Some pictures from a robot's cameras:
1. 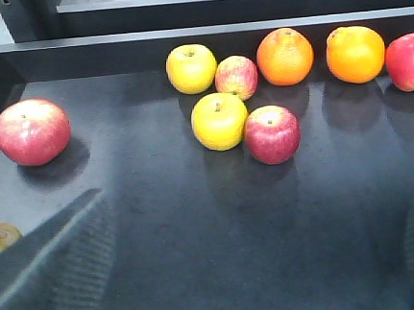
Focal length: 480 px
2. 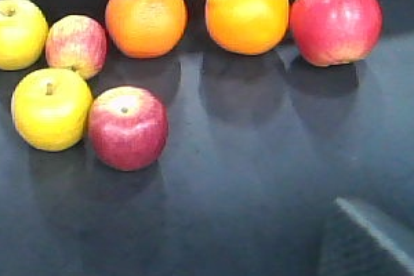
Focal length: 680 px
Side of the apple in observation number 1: right.
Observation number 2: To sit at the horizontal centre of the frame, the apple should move right.
